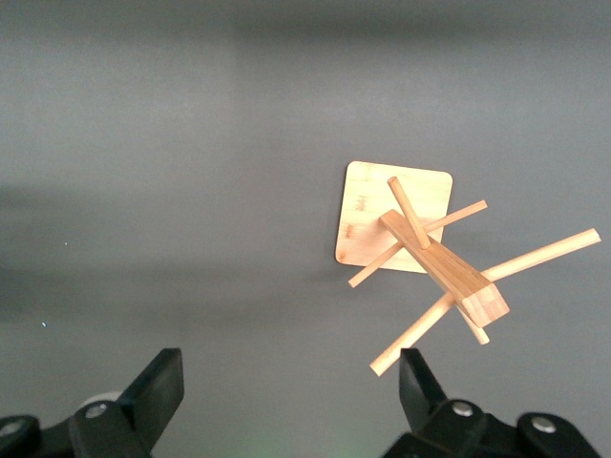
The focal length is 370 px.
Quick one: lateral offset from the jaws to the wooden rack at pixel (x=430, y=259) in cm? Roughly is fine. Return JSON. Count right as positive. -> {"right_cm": 12}
